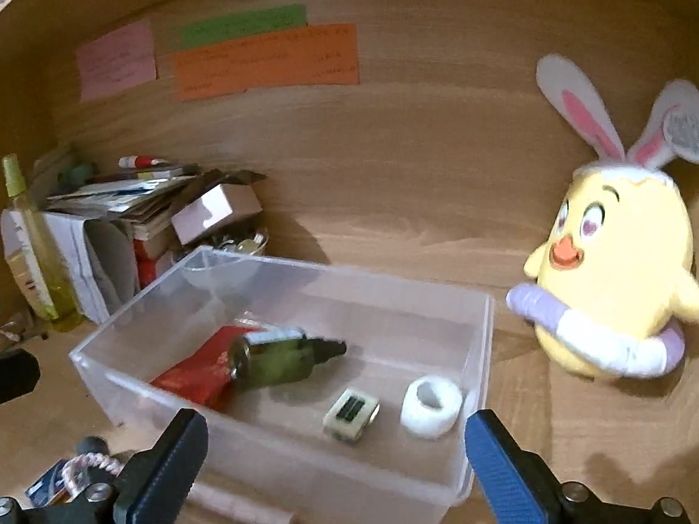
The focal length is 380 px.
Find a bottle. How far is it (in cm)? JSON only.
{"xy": [261, 356], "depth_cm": 24.9}
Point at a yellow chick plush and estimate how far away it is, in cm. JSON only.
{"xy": [612, 274], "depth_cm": 20.3}
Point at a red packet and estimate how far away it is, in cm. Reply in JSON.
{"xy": [200, 379], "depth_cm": 26.3}
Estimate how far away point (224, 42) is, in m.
0.303
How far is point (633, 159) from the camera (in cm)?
20.8
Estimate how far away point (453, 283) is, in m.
0.401
